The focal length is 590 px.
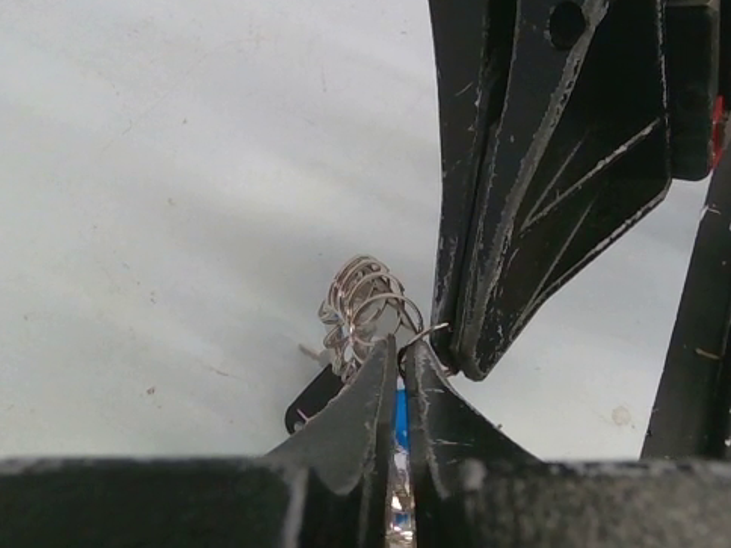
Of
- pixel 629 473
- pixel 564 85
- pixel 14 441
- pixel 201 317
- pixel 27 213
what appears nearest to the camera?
pixel 629 473

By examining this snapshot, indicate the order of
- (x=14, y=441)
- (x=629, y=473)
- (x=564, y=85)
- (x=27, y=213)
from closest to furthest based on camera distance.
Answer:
(x=629, y=473) → (x=564, y=85) → (x=14, y=441) → (x=27, y=213)

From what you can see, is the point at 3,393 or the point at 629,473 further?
the point at 3,393

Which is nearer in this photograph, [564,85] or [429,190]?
[564,85]

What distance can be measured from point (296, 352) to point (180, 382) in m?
0.063

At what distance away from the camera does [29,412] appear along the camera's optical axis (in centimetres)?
30.9

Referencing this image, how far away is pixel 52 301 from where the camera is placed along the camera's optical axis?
13.71 inches

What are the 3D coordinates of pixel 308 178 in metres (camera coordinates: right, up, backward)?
(-0.039, 0.066, -0.415)

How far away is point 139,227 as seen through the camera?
15.07 inches

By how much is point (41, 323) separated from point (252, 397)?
12.8 centimetres

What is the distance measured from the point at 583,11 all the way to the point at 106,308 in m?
0.309

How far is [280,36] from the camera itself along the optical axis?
51.0cm

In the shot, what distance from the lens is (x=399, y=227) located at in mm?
393

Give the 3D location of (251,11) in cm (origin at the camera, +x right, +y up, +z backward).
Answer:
(-9.9, 23.0, -53.0)

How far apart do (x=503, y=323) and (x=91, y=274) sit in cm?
29.2

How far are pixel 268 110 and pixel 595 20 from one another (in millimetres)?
366

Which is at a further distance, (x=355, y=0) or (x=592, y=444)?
(x=355, y=0)

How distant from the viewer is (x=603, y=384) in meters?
0.332

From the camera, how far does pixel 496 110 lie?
0.442 ft

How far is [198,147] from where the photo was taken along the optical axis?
1.403 ft

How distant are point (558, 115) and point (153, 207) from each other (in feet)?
1.050

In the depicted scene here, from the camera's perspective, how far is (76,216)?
15.19 inches

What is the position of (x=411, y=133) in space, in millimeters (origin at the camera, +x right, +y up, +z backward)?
(35, 106, -448)
